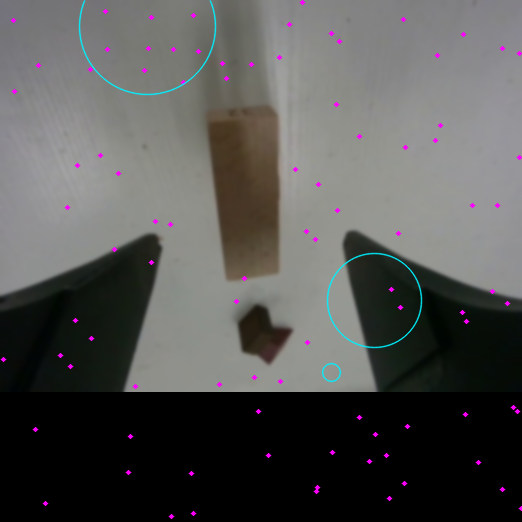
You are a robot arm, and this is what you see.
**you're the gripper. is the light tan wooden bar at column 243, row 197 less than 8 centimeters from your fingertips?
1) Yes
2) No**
1)

